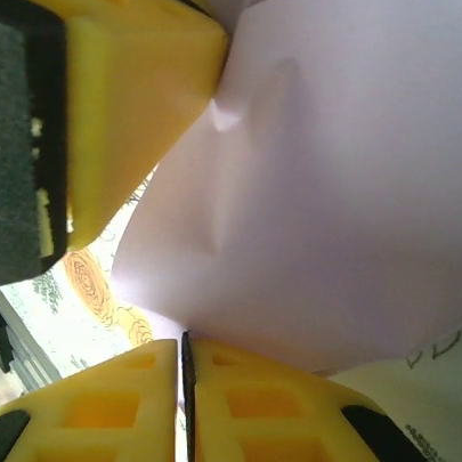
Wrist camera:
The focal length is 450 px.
The move that takes the tool tip to the paper at 342,213, in its own frame, is 2cm right, 4cm up and 1cm back.
